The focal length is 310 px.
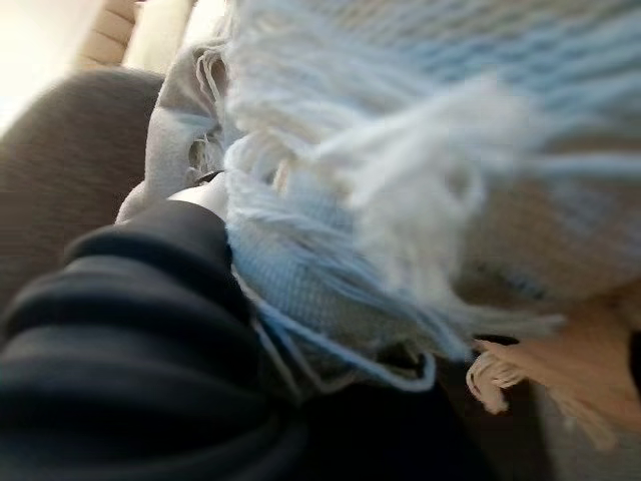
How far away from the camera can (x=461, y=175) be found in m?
0.047

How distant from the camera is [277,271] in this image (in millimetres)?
63

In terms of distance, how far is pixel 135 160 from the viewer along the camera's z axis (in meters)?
0.395

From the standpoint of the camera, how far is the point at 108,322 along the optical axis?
49 millimetres

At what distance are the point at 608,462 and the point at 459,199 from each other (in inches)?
6.94

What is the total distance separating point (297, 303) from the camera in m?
0.062

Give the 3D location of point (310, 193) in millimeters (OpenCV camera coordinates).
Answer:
(3, -5, 60)

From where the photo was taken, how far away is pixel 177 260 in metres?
0.057

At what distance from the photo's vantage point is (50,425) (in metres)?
0.040

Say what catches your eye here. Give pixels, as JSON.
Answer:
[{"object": "fringes", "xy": [381, 181]}]

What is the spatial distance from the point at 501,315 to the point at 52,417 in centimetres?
6.8

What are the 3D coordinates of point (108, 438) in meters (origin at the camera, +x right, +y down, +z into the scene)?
(-0.025, 0.028, 0.041)

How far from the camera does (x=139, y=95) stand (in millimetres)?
350
